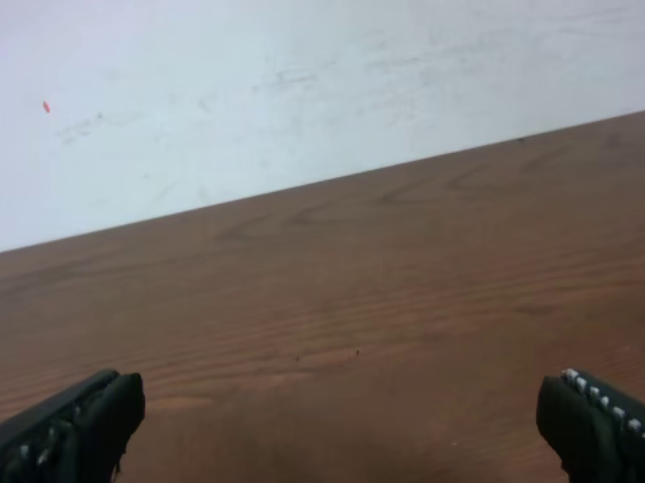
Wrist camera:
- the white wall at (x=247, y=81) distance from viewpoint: 55.5 cm.
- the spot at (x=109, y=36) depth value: 51.1 cm.
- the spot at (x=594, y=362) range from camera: 28.5 cm.
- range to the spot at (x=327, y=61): 55.7 cm.
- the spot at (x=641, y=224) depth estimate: 41.0 cm.
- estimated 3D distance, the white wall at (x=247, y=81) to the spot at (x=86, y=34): 18.4 cm.
